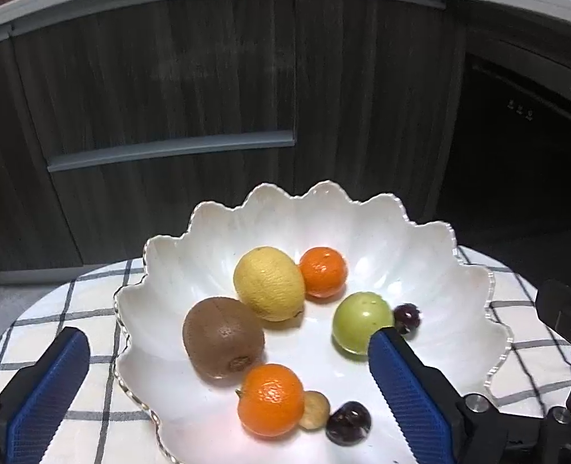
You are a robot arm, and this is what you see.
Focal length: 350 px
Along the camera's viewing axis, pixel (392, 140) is 81.7 cm out.
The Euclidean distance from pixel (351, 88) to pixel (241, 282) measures 59.9 cm.
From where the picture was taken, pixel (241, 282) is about 27.1 cm away.
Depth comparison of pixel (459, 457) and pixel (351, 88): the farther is pixel (351, 88).
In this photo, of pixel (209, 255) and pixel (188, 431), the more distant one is pixel (209, 255).
